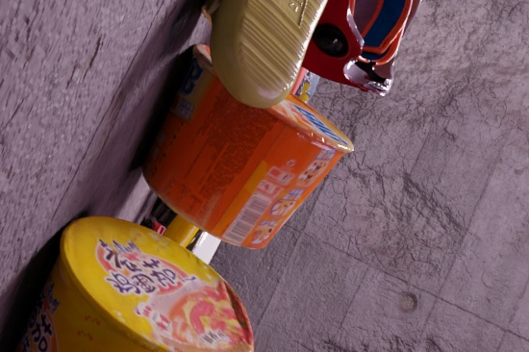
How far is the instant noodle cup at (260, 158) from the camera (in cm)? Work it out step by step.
Edges: (191, 56), (352, 149)
Physical size ~ 15.0 cm
Size in the image = sqrt((352 - 191)**2 + (149 - 56)**2) = 186 px
Focal length ~ 880 px
Distance from the camera = focal length * physical size / size in the image = 880 * 15.0 / 186 = 71.0 cm
